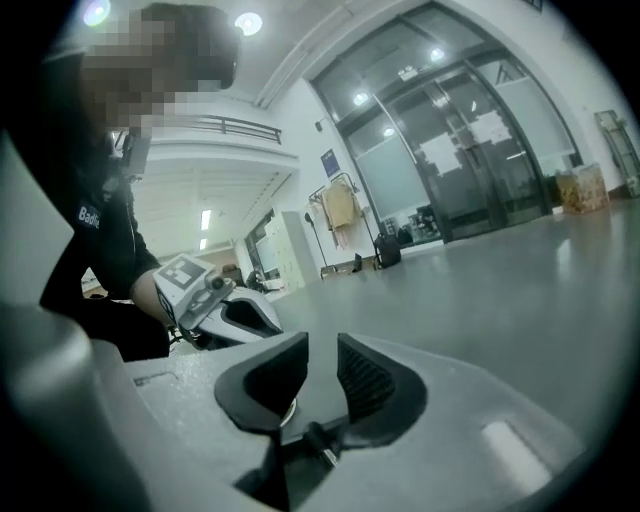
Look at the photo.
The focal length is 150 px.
In this picture, how far from the camera is pixel (244, 249) (feet)? Leave out the unit.

19.5

In this picture, how far from the camera is pixel (330, 232) (feet)? Leave out the unit.

9.1

In this picture, how far from the camera is pixel (388, 292) (feet)? Leave out the unit.

3.6

In this picture, how far from the camera is pixel (269, 185) (feet)? Leave out the unit.

11.6

In this picture, how far from the camera is pixel (452, 258) (feet)? Leave out the unit.

3.9

In this picture, how far from the camera is pixel (260, 164) (feet)? Leave out the unit.

7.7

